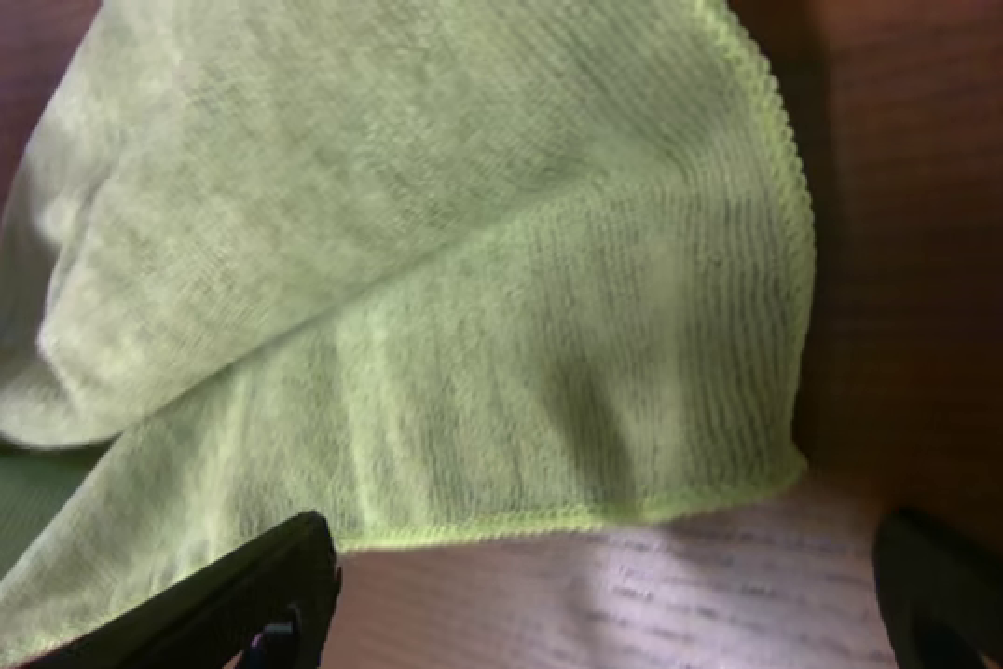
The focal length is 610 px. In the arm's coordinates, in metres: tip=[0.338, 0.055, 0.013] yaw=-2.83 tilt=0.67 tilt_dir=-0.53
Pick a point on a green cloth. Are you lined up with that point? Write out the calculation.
Green cloth: at (467, 317)
Spot straight below the gripper: (633, 530)
Offset right in the picture ≈ -0.036 m
Offset up in the picture ≈ 0.040 m
Picture right, in the arm's axes = (cos(yaw), sin(yaw)) = (cos(-2.83), sin(-2.83)) = (-0.952, -0.307)
Picture up, in the arm's axes = (-sin(yaw), cos(yaw)) = (0.307, -0.952)
Move = offset right × picture right + offset up × picture up = -0.036 × (-0.952, -0.307) + 0.040 × (0.307, -0.952) = (0.047, -0.027) m
New position = tip + move = (0.338, 0.055) + (0.047, -0.027) = (0.385, 0.028) m
Distance to move = √(0.047² + (-0.027)²) = 0.054 m
Lined up (within 0.02 m)? 0.054 ≥ 0.02, so no
